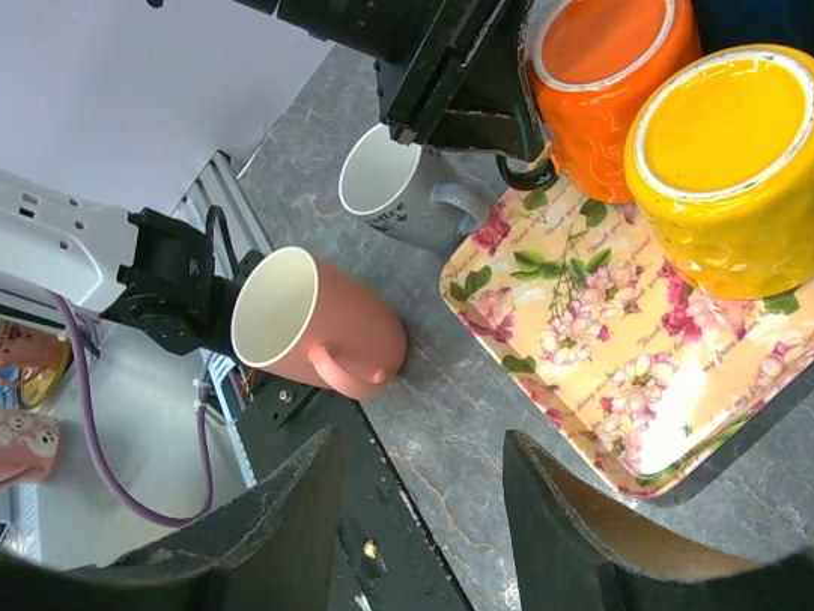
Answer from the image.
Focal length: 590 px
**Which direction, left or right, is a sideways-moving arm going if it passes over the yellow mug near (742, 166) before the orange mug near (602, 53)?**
Left.

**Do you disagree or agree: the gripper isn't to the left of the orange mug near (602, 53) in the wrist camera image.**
Disagree.

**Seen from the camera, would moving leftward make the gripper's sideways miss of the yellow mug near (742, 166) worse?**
Yes.

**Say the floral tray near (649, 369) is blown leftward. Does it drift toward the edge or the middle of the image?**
The middle.

